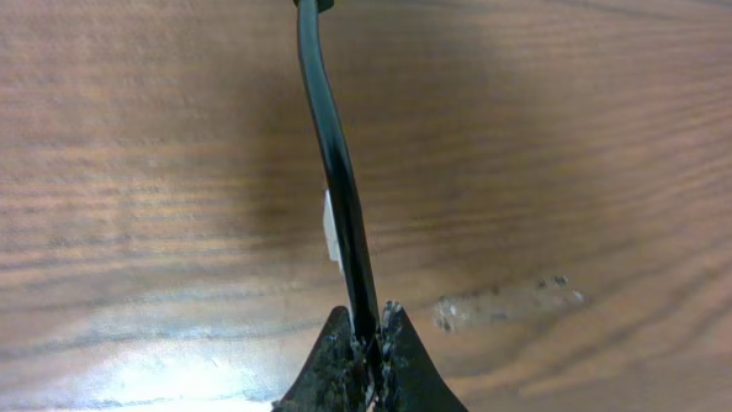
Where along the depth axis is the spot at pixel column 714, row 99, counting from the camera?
9.3 inches
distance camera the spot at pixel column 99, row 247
6.0 inches
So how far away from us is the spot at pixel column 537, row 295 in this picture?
7.9 inches
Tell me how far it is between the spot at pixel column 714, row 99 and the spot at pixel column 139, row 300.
12.7 inches
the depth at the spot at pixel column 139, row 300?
6.1 inches
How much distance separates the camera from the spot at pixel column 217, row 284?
6.4 inches
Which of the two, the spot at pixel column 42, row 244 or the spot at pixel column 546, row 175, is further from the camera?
The spot at pixel column 546, row 175
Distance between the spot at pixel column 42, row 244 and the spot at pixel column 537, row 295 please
8.5 inches
